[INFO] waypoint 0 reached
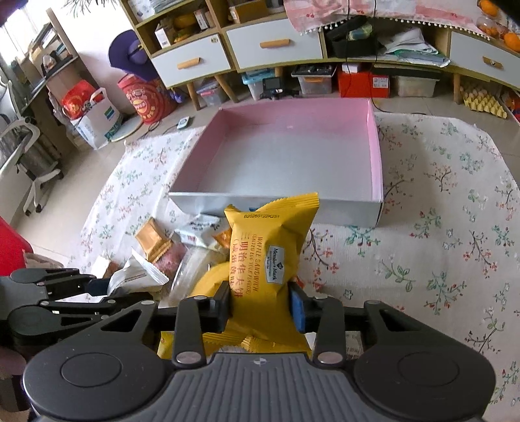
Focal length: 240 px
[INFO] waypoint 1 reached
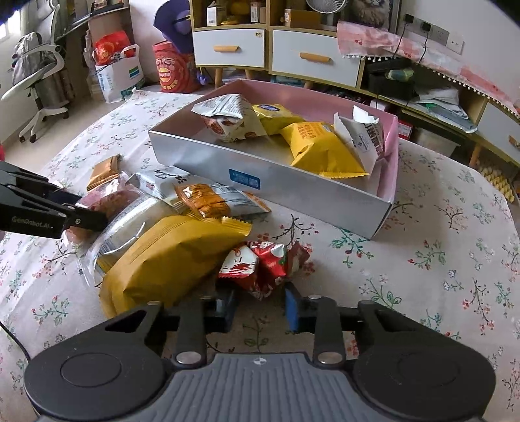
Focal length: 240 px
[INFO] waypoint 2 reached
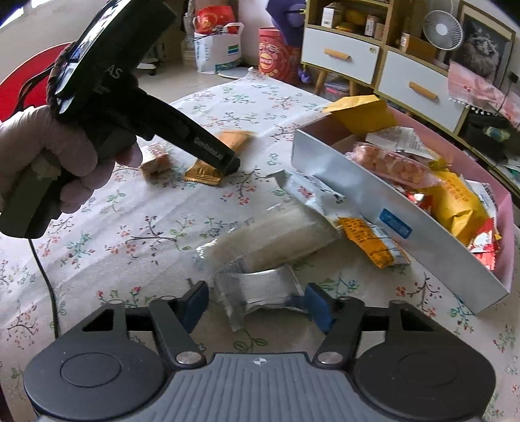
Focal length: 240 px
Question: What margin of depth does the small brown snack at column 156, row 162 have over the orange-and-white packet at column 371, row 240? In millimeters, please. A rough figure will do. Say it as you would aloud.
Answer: Seventy-four millimetres

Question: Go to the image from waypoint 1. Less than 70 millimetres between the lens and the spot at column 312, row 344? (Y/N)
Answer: N

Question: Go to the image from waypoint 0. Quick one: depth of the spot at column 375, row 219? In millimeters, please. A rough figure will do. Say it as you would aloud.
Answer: Two hundred twenty-seven millimetres

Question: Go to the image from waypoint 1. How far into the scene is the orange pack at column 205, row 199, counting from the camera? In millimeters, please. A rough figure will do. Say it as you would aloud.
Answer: One hundred eighty-one millimetres

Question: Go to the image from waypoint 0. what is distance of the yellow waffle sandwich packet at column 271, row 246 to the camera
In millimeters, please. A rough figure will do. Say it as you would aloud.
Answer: One hundred twenty millimetres

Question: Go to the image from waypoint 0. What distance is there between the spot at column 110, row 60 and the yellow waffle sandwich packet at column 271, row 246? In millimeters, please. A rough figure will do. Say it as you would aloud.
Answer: One thousand three hundred twenty-eight millimetres

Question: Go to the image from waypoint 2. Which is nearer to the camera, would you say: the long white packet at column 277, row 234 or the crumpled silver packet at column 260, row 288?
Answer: The crumpled silver packet

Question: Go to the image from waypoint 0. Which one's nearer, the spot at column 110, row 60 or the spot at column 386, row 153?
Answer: The spot at column 386, row 153

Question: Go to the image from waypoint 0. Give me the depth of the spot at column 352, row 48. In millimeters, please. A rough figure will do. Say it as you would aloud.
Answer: Six hundred eighty-five millimetres

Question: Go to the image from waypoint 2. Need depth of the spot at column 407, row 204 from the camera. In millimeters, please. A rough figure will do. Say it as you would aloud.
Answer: One hundred sixty-five millimetres

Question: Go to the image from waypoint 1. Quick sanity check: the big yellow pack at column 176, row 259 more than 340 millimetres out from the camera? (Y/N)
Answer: N

